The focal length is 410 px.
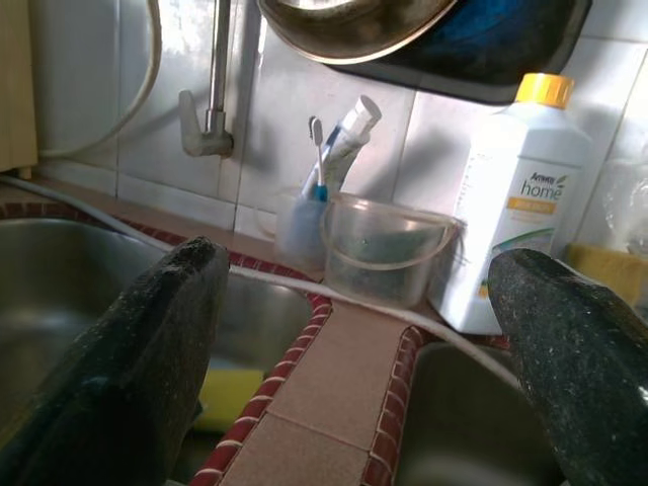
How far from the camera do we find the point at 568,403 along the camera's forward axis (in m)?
0.070

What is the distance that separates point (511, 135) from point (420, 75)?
0.117 metres

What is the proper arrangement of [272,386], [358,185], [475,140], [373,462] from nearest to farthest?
[373,462]
[272,386]
[475,140]
[358,185]

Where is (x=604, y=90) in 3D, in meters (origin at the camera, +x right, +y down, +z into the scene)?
(0.257, -0.134, 0.374)

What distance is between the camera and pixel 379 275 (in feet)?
1.154

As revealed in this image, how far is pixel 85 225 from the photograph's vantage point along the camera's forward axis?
19.03 inches

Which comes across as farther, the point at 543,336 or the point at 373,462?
the point at 373,462

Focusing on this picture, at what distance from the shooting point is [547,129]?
31.0cm

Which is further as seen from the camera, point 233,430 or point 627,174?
point 627,174

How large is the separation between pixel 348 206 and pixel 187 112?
20.6cm

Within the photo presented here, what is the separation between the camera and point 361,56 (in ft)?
1.250

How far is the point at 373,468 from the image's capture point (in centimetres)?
21.0

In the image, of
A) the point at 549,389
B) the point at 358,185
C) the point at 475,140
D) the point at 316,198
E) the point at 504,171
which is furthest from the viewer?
the point at 358,185

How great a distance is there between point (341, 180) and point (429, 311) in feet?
0.516

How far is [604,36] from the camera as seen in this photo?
0.366 m

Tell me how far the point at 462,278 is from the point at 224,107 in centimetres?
33.3

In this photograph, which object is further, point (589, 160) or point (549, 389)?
point (589, 160)

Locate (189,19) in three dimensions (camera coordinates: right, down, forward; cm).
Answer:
(-15.9, -25.5, 47.7)

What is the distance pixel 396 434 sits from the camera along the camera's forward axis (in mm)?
240

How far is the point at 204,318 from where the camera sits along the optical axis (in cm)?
8.4

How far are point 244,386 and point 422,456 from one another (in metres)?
0.188

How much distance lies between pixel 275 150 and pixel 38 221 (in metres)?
0.291

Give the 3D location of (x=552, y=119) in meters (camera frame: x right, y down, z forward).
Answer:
(0.176, -0.090, 0.314)
